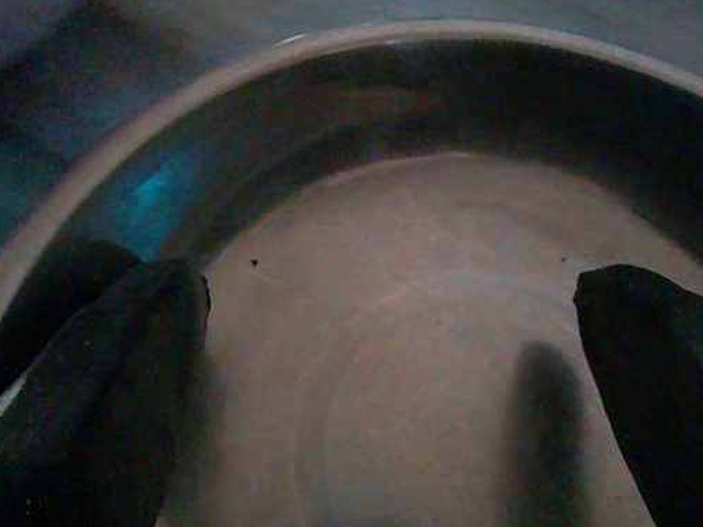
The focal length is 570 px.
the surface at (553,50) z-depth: 11.6cm
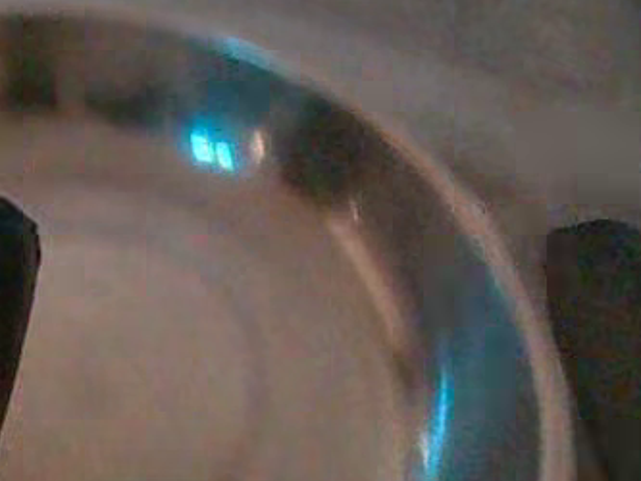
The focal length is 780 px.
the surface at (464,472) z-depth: 15.3cm
